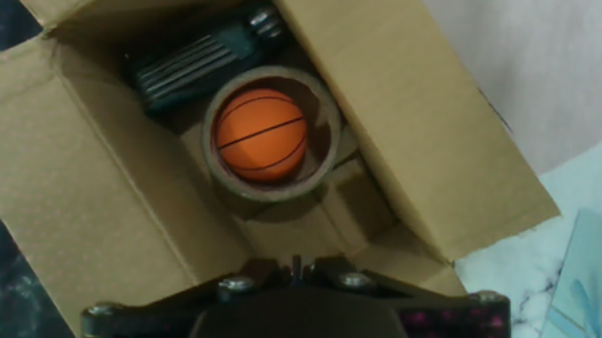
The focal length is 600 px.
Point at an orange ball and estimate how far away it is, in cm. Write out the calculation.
Pixel: (260, 135)
Edge pixels: (260, 90), (260, 181)
Span in pixels = 181 - 90 = 91 px
Actual span ≈ 5.7 cm
Depth = focal length * actual span / span in pixels = 600 * 5.7 / 91 = 37.6 cm
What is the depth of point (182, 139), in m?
0.427
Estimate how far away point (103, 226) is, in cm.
27.8
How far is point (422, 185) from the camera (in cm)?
28.3
